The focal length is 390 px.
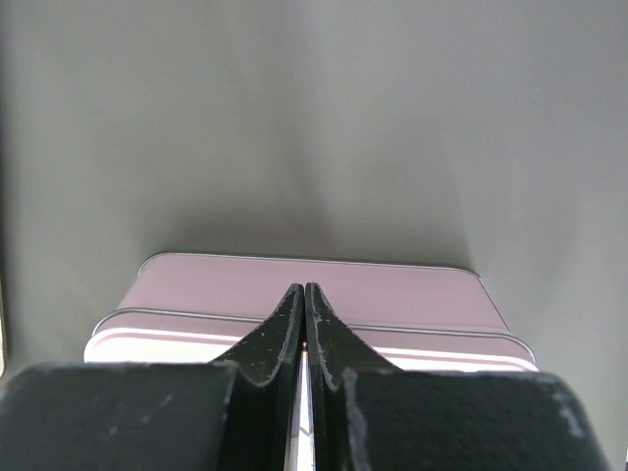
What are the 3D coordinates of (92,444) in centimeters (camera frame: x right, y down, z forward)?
(-1.7, 1.6, 2.9)

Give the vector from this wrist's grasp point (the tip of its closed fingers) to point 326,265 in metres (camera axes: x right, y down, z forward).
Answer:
(0.010, -0.007, 0.036)

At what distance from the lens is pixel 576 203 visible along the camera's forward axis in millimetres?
178

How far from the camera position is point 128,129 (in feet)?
0.522

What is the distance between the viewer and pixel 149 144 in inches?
6.41

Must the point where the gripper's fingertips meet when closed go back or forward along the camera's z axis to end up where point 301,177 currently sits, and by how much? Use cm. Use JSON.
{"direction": "forward", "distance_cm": 2.2}

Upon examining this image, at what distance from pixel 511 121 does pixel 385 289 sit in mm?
89

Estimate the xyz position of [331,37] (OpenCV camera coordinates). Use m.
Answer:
(0.006, -0.075, 0.143)

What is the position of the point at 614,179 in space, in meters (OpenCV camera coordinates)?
(0.136, -0.027, 0.172)

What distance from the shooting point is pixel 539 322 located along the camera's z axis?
215 millimetres

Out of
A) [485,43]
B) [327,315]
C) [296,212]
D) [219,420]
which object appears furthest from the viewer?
[296,212]

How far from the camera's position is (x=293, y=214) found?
0.180m

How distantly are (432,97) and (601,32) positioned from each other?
0.212 feet

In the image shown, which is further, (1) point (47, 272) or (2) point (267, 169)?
(1) point (47, 272)

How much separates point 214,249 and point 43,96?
0.094m

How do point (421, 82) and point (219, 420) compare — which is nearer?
point (219, 420)

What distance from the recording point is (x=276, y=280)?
0.563ft

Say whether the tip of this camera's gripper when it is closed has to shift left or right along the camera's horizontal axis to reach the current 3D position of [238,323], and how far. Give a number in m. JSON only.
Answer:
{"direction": "left", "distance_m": 0.025}

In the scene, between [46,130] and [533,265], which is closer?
[46,130]

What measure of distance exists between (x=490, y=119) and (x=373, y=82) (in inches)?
2.03

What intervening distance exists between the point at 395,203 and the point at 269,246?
6.4 centimetres

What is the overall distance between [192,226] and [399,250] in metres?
0.101

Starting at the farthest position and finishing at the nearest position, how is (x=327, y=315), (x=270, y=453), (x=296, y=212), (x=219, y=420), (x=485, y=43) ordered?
1. (x=296, y=212)
2. (x=485, y=43)
3. (x=327, y=315)
4. (x=270, y=453)
5. (x=219, y=420)

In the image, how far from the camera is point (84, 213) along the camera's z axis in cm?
17.9

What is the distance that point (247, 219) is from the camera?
181 mm

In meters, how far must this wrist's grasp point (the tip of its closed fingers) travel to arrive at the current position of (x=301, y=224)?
0.043

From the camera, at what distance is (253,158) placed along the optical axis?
16.6cm
